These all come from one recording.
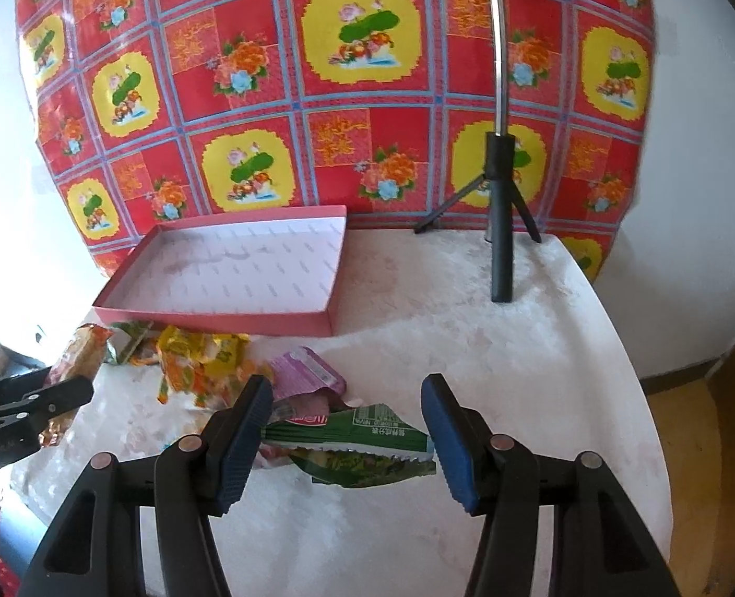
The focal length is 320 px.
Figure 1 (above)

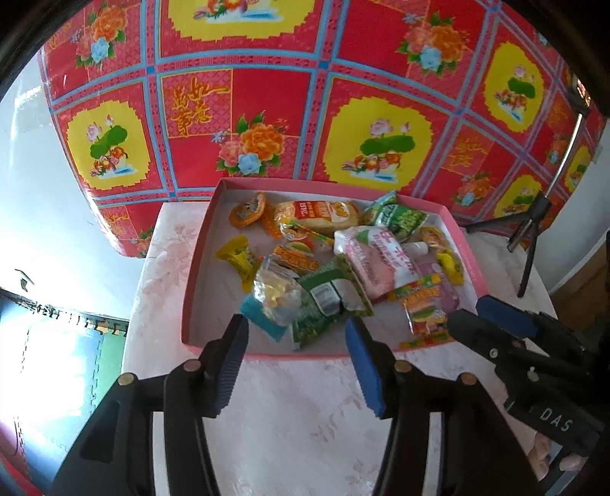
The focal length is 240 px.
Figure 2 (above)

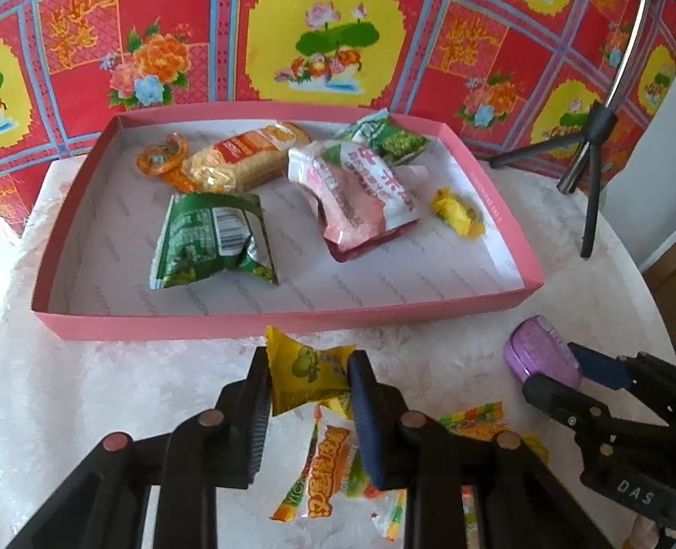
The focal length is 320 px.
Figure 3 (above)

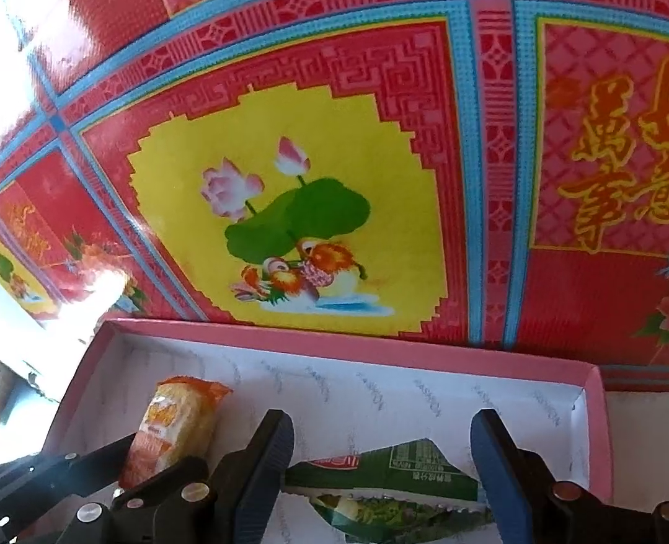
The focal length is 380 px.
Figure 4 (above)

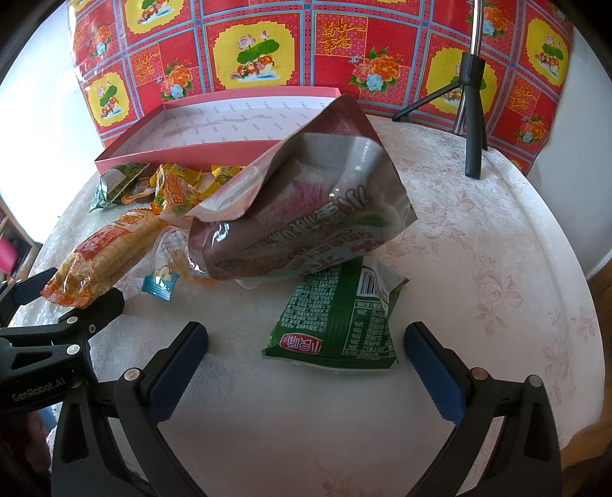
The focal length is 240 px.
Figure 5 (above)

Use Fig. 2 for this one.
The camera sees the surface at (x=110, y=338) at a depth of 616 millimetres.
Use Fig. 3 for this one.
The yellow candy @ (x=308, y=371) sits 111 millimetres from the camera.
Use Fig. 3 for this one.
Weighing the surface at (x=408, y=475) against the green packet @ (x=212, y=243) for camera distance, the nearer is the surface at (x=408, y=475).
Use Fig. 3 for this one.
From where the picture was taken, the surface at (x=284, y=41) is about 175 millimetres away.
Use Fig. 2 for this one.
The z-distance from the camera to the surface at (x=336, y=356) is 144 millimetres.
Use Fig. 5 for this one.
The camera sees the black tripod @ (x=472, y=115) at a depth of 177 millimetres.
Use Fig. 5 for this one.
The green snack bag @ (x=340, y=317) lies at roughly 88 millimetres from the camera.
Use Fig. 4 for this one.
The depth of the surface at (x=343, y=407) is 165 millimetres.
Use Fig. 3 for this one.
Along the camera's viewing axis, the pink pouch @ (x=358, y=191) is 173 millimetres out.
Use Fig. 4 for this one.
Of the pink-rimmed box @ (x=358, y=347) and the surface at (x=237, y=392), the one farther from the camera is the surface at (x=237, y=392).
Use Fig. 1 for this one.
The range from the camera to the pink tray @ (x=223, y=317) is 248 millimetres.
